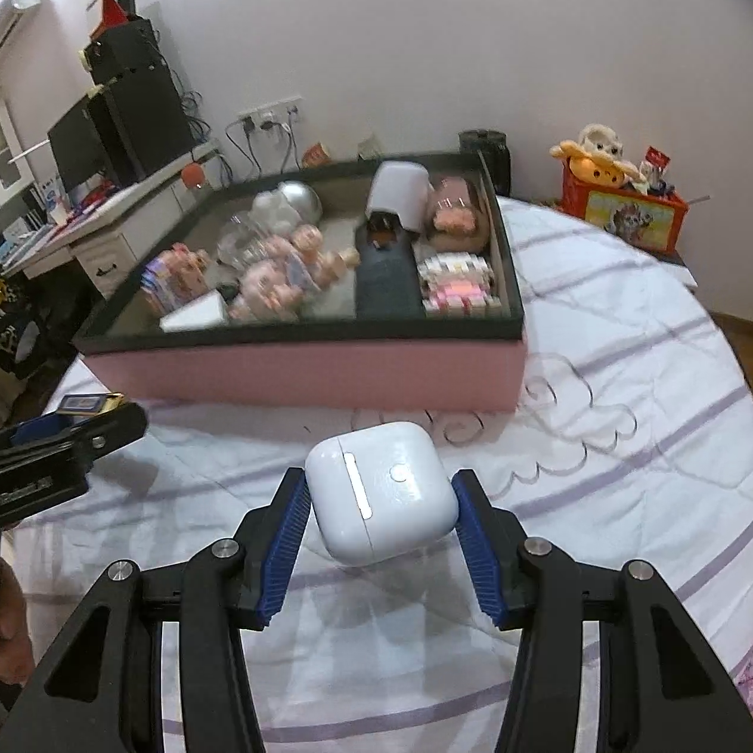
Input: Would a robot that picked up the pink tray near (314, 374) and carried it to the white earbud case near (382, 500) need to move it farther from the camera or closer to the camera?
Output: closer
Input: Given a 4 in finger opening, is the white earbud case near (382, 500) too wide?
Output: no
